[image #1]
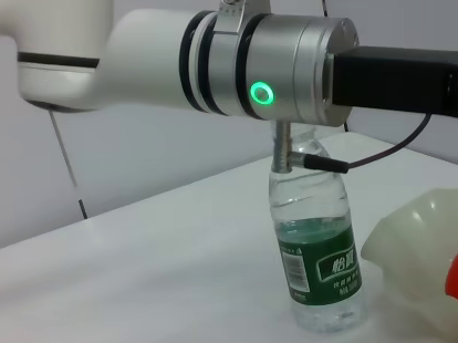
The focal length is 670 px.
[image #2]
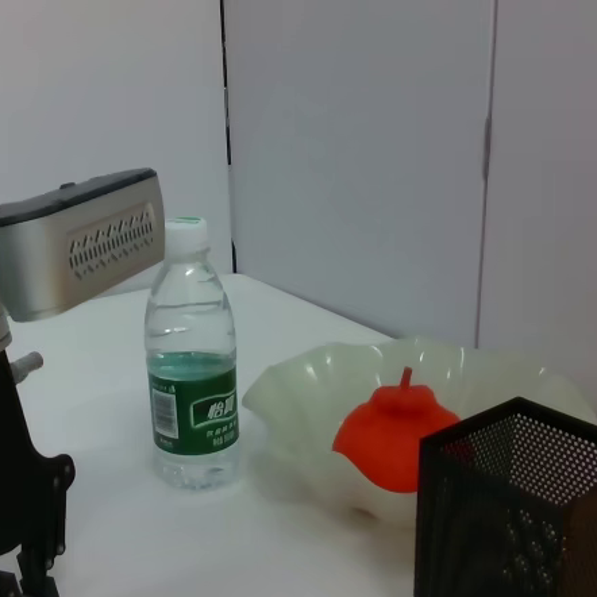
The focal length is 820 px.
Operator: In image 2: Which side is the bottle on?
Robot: left
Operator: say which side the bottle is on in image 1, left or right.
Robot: right
